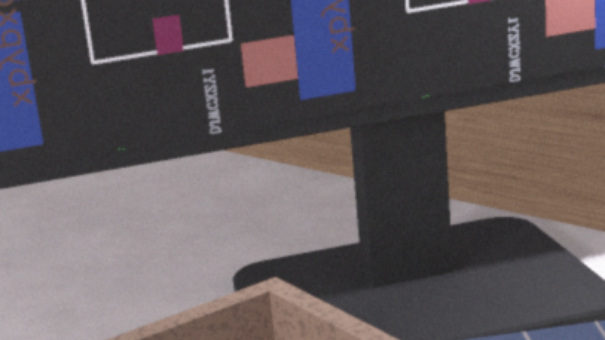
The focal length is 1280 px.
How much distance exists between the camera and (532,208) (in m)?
2.894

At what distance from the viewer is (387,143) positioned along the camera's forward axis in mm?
807

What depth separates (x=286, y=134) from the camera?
77.7 centimetres

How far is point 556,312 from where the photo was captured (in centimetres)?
77.9

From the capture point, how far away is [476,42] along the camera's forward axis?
0.791 metres

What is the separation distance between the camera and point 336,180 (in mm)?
1064

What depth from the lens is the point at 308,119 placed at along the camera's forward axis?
0.778 metres

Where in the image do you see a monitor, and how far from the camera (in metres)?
(353, 37), 0.769 metres
